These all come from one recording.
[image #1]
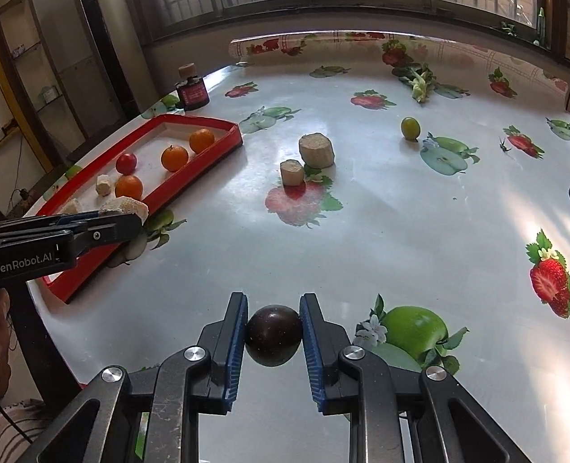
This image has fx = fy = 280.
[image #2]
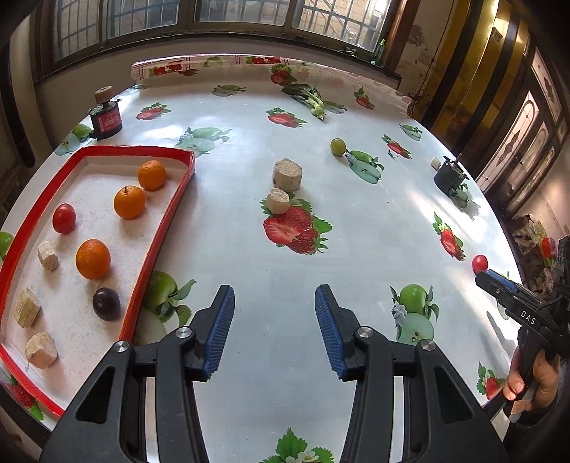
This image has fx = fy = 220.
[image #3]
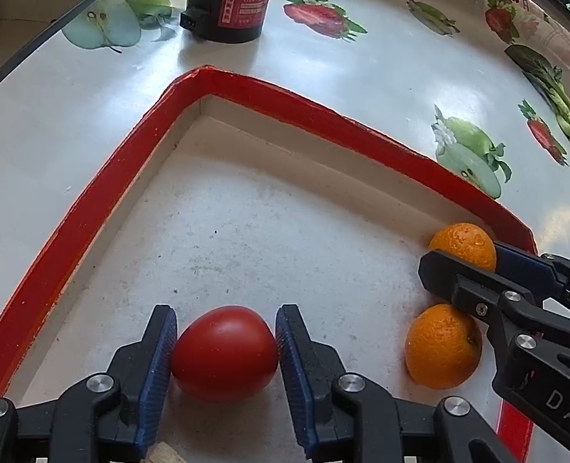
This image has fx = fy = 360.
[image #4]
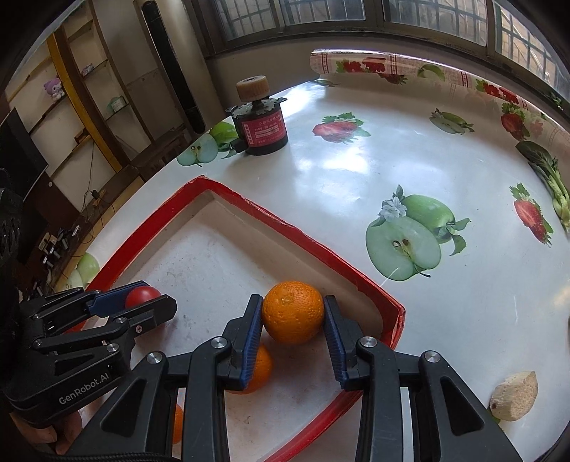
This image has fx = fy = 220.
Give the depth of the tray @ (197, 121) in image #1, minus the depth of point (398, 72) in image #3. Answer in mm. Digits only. 121
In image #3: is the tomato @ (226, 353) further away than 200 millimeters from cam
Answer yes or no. No
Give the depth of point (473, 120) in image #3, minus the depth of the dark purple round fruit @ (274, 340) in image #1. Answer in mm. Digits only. 153
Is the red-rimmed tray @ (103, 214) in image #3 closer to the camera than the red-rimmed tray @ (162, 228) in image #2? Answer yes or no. Yes
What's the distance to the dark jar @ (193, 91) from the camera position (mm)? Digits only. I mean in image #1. 465
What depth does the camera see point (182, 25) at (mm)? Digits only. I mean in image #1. 1526
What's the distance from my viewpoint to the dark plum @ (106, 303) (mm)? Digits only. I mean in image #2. 126
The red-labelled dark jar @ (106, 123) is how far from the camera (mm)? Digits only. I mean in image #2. 261
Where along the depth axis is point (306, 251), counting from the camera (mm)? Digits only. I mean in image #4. 137
